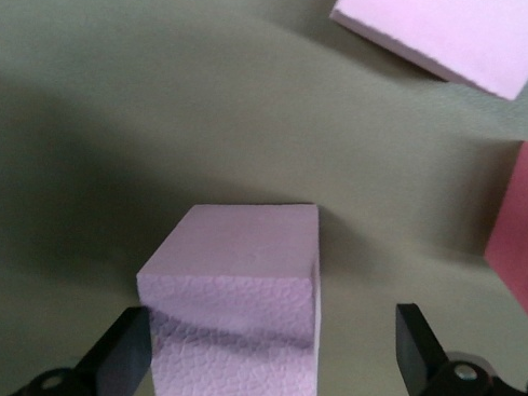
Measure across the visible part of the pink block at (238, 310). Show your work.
Real size ≈ 5.6 cm
Opposite edges: (150, 310), (319, 310)
Size in pixels = 319 - 150 = 169 px
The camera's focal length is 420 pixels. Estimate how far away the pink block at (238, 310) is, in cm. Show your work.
Distance from the camera = focal length × real size / size in pixels = 420 × 5.6 / 169 = 13.9 cm
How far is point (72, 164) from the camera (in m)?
0.19
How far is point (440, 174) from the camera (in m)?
0.19
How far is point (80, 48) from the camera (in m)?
0.18
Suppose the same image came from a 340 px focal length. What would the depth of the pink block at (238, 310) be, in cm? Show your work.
Distance from the camera = focal length × real size / size in pixels = 340 × 5.6 / 169 = 11.3 cm
